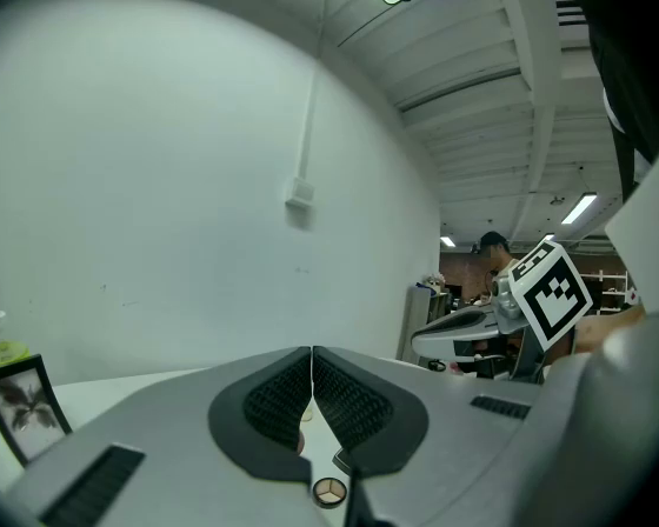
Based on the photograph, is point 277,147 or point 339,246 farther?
point 339,246

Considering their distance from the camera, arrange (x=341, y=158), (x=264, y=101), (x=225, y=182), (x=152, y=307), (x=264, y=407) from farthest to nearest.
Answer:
(x=341, y=158), (x=264, y=101), (x=225, y=182), (x=152, y=307), (x=264, y=407)

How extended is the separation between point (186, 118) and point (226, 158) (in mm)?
186

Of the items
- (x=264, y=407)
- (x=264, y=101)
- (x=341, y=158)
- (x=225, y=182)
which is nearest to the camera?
(x=264, y=407)

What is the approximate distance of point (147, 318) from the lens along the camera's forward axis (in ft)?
1.029

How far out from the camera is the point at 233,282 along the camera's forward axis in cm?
48.0

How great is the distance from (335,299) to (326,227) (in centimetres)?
31.4

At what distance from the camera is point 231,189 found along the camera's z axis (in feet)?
1.512

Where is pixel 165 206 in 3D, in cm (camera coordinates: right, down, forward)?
(-42.4, -15.0, 34.0)

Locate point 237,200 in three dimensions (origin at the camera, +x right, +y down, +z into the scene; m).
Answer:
(-0.276, -0.191, 0.475)

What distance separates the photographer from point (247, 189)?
496 millimetres

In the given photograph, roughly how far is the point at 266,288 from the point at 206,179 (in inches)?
15.11

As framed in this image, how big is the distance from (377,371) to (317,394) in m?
0.046

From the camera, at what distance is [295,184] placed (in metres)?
0.560

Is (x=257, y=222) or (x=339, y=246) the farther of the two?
(x=339, y=246)

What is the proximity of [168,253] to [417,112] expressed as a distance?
2.052m

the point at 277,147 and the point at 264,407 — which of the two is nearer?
the point at 264,407

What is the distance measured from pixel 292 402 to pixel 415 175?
1.818 m

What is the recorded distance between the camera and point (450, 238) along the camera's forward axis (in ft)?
15.089

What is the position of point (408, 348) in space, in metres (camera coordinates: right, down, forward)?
(0.624, 0.659, 1.268)

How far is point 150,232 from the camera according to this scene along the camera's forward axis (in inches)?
12.52

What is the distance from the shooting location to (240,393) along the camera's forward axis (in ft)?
0.180

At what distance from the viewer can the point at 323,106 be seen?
2.284 ft
